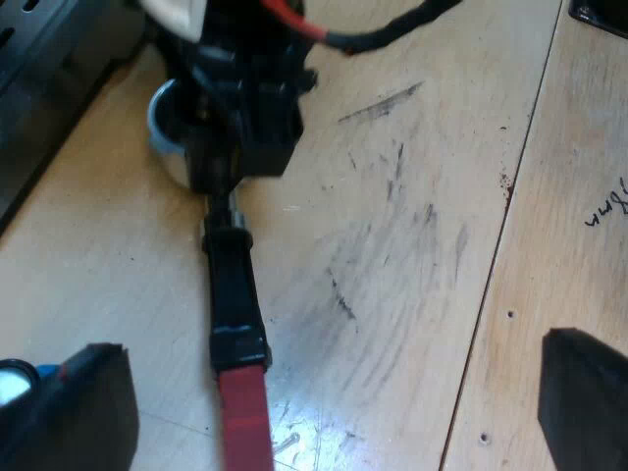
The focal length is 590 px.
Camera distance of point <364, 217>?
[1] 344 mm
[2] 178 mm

1

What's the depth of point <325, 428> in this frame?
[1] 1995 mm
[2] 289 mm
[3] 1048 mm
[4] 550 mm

2

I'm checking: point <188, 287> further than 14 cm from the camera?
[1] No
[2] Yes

2

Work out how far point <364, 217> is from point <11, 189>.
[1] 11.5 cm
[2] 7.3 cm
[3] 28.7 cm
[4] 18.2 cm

4

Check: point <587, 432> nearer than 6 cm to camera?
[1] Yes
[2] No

2

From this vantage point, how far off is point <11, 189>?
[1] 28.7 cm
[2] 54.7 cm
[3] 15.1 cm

1

